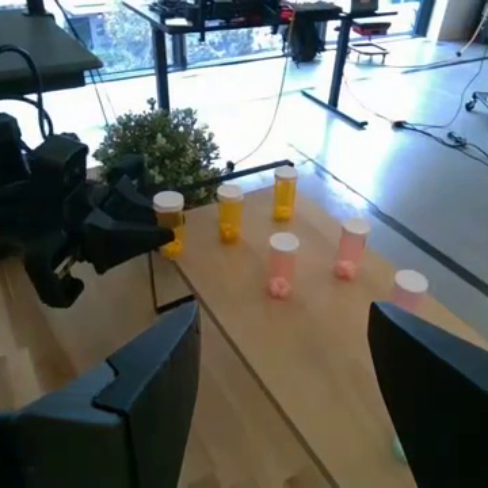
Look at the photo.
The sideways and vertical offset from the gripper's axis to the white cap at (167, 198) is 9 cm left and 6 cm down.
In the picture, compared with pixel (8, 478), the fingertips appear higher.
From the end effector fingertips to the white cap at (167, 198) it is 35 cm.
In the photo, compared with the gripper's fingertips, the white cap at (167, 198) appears higher.
